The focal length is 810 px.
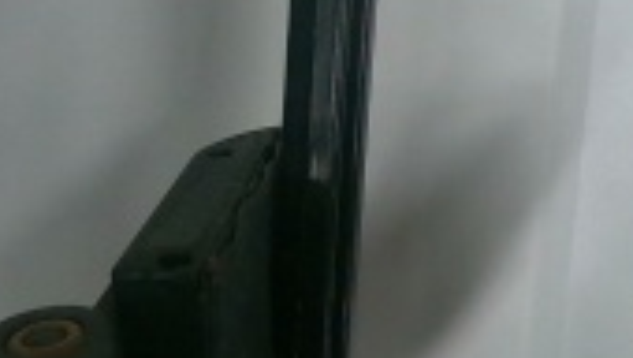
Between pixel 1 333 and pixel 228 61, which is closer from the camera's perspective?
pixel 1 333

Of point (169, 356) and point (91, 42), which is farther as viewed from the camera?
point (91, 42)

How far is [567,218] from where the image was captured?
0.456 feet

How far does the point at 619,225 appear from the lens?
13.9 centimetres

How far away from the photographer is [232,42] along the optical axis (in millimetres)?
134

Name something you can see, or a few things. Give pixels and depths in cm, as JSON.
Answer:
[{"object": "white lid", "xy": [46, 1], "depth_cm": 13.3}]

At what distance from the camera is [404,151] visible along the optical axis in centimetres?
13.7

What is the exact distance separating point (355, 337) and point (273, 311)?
5.9 centimetres

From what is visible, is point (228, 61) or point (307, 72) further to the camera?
point (228, 61)

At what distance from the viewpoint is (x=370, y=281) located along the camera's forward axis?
14.0 cm

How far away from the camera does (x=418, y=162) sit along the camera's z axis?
13.8cm

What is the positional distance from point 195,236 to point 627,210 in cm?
9.1

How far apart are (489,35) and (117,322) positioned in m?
0.09

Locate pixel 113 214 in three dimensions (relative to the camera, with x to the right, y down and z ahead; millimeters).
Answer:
(-33, 6, 138)

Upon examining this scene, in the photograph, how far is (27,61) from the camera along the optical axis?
0.440 ft

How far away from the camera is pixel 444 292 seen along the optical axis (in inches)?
5.55

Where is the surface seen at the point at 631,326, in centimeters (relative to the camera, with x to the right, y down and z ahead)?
(5.7, 2.7, 14.2)

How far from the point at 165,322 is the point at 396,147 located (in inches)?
2.88
